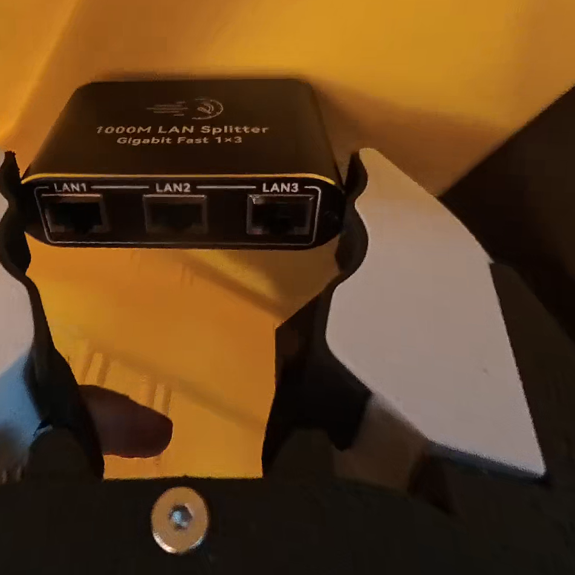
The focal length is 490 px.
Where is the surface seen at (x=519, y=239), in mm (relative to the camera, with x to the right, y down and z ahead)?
(59, -15, 144)

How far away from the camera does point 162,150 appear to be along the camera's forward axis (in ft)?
0.342

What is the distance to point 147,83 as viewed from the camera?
126 mm

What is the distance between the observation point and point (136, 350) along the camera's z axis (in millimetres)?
162

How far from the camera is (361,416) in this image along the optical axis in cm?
7.5

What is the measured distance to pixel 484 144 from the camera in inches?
6.38

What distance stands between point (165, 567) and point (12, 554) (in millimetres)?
15

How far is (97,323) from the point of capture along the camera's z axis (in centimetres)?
15.7

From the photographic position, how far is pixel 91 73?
0.446 feet

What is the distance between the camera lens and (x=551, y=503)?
2.65 inches

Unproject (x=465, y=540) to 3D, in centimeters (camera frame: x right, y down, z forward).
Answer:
(1.6, 2.4, 5.9)

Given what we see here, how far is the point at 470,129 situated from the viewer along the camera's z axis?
0.158 m

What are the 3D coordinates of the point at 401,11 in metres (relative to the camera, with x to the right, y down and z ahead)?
(0.031, -0.077, 0.131)
